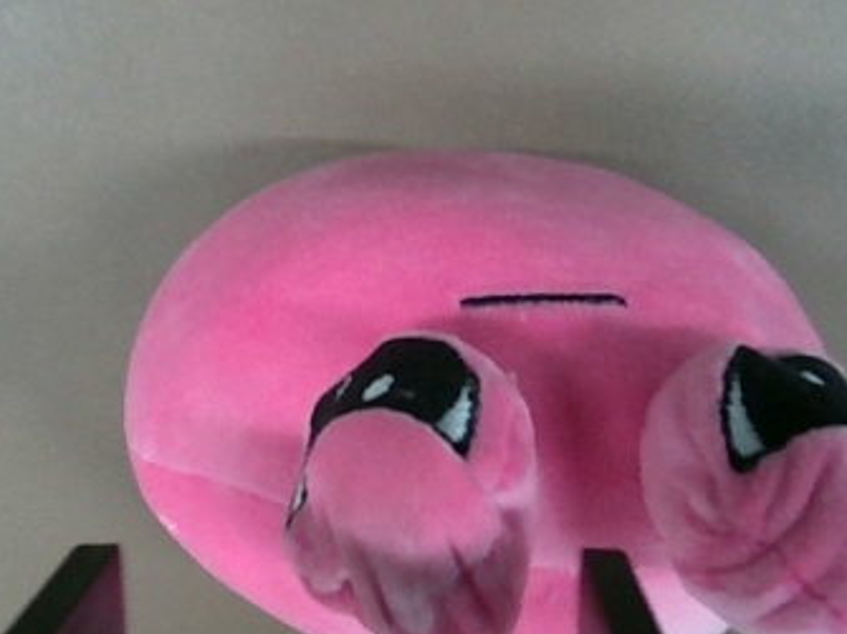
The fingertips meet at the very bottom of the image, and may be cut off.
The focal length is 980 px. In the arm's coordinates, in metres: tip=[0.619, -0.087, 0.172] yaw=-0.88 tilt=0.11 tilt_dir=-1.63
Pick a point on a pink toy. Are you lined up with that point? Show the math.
Pink toy: at (433, 372)
Where the gripper would land: (348, 620)
Error right in the picture ≈ 0.016 m
Error up in the picture ≈ 0.038 m
Picture right, in the arm's axes = (cos(yaw), sin(yaw)) = (cos(-0.88), sin(-0.88)) = (0.637, -0.771)
Picture up, in the arm's axes = (-sin(yaw), cos(yaw)) = (0.771, 0.637)
Move = error right * picture right + error up * picture up = 0.016 * (0.637, -0.771) + 0.038 * (0.771, 0.637) = (0.039, 0.012) m
New position = tip + move = (0.619, -0.087) + (0.039, 0.012) = (0.658, -0.075) m
Distance to move = sqrt(0.039^2 + 0.012^2) = 0.041 m
Lined up (within 0.02 m)? 0.041 >= 0.02, so no
